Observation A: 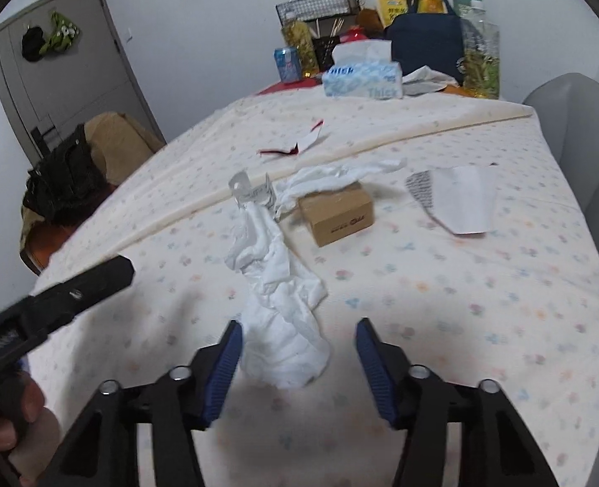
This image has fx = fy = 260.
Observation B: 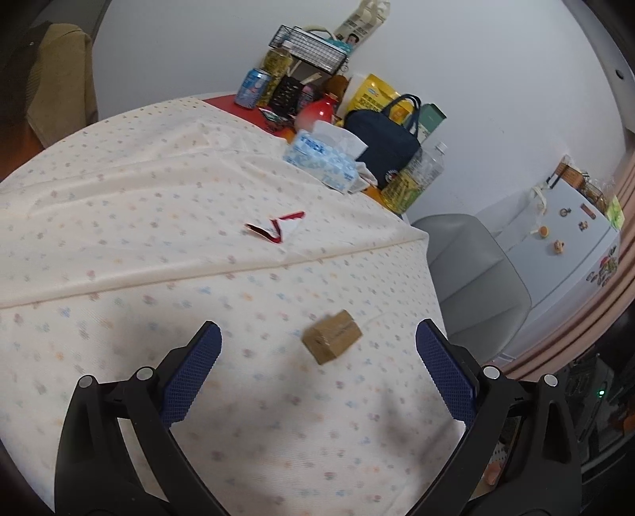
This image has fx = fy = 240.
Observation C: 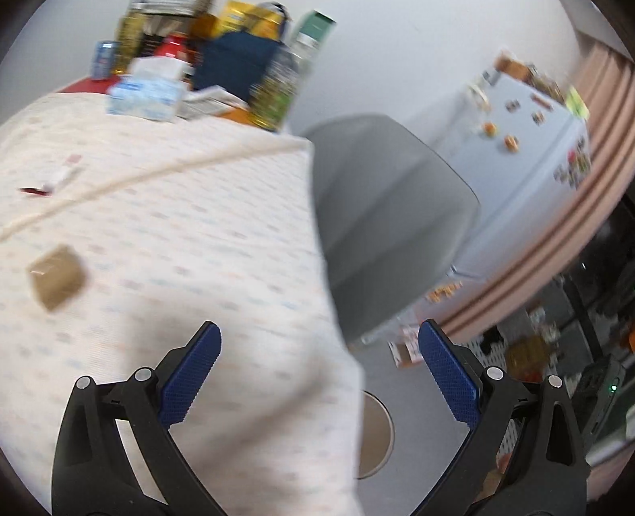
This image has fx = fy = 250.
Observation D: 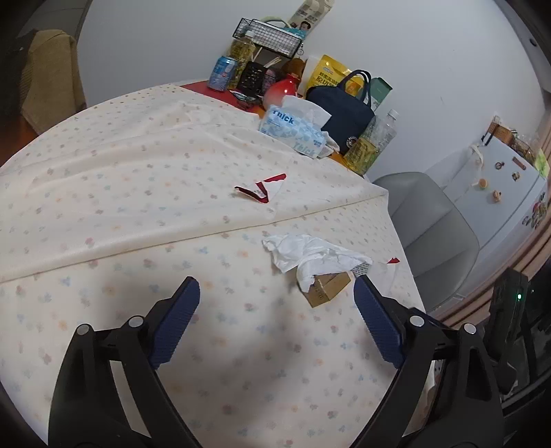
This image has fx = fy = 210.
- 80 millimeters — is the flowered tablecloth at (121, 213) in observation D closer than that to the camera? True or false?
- False.
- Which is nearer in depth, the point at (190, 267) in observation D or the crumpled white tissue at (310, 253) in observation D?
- The point at (190, 267) in observation D.
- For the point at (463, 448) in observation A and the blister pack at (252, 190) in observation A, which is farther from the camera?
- The blister pack at (252, 190) in observation A.
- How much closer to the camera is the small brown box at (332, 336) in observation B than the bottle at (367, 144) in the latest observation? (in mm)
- 349 millimeters.
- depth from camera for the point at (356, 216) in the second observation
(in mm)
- Approximately 418 millimeters.
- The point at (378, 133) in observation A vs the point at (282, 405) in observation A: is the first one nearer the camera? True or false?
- False.
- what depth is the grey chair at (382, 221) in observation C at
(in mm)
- Approximately 546 millimeters.
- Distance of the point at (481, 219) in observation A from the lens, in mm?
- Approximately 146 millimeters.
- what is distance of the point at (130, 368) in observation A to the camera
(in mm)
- Approximately 141 millimeters.
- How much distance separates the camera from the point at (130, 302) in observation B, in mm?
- Approximately 140 millimeters.
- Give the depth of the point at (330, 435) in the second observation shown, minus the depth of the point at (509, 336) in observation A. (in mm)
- 56 millimeters.
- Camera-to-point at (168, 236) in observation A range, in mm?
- Approximately 237 millimeters.
